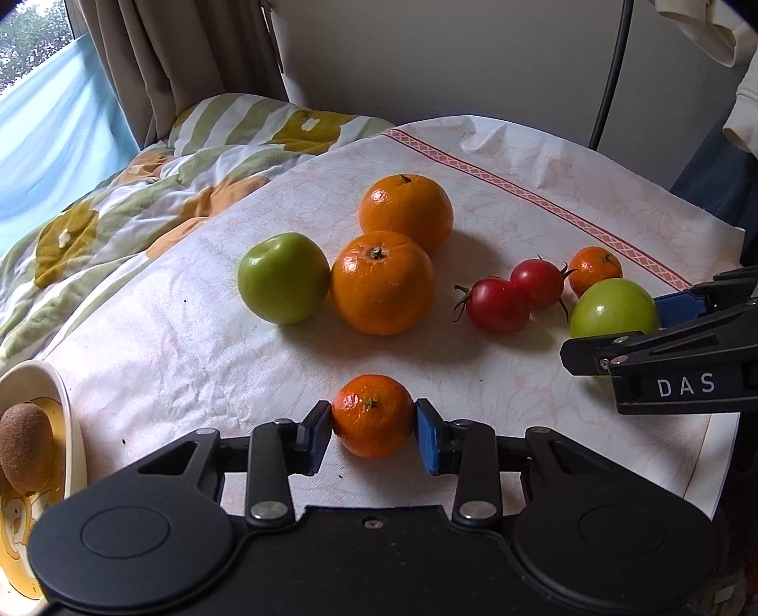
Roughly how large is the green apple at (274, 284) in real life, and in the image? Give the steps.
True span ≈ 5.2 cm
Endpoints: (243, 300), (326, 259)
Apparent span = √((326 − 243)² + (300 − 259)²) = 93 px
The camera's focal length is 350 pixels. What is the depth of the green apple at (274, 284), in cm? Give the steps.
Distance = focal length × true span / apparent span = 350 × 5.2 / 93 = 19.6 cm
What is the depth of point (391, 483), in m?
0.15
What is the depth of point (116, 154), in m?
0.98
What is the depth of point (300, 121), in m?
0.78
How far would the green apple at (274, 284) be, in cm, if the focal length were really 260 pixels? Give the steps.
Distance = focal length × true span / apparent span = 260 × 5.2 / 93 = 14.5 cm
